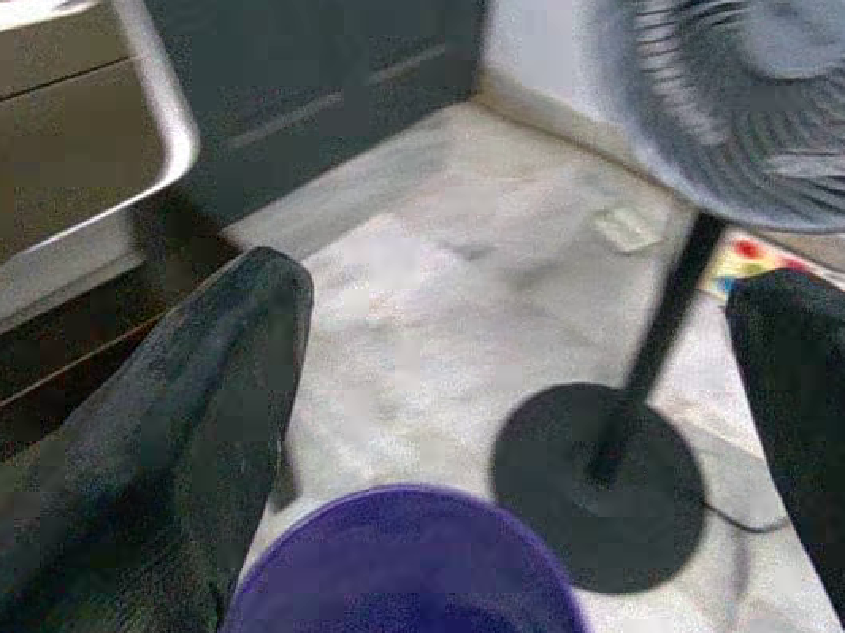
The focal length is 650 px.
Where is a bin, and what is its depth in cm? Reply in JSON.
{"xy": [409, 575], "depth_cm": 59.9}
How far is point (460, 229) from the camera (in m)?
1.19
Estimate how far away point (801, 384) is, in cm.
8.2
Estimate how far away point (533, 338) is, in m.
1.03
